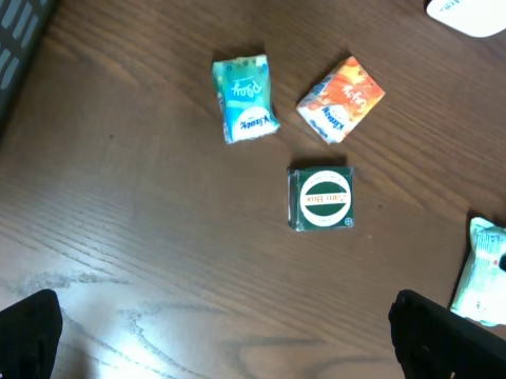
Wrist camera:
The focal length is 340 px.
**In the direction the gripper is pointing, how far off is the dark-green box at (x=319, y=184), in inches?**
Approx. 9.4 inches.

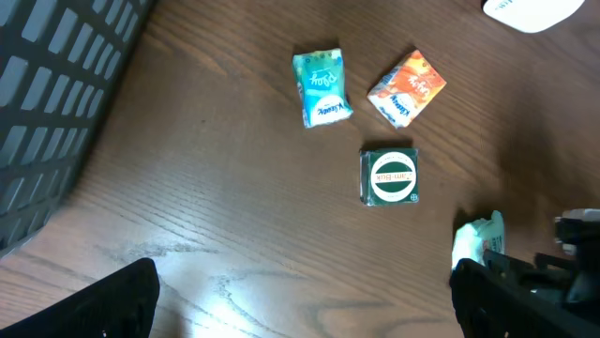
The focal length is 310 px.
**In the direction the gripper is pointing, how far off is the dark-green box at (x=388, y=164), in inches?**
Approx. 9.4 inches.

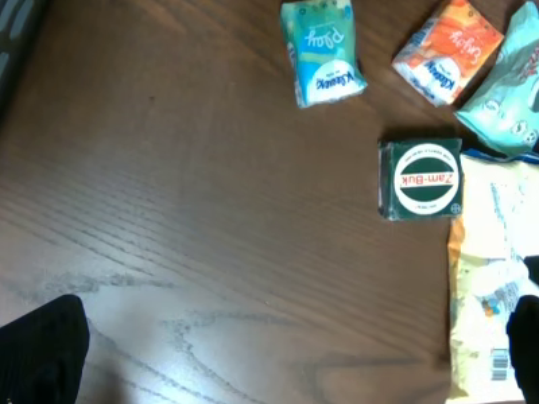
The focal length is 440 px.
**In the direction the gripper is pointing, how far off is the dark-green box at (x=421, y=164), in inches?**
Approx. 9.3 inches.

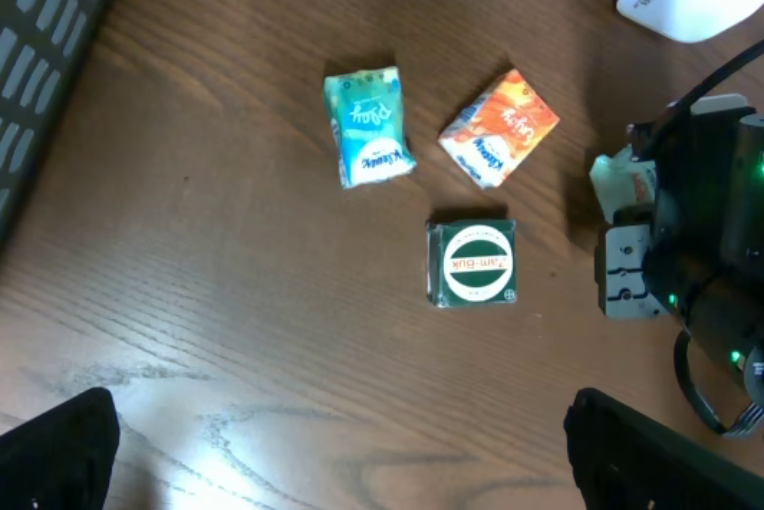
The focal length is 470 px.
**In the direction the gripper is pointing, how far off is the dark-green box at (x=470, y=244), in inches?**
Approx. 9.4 inches.

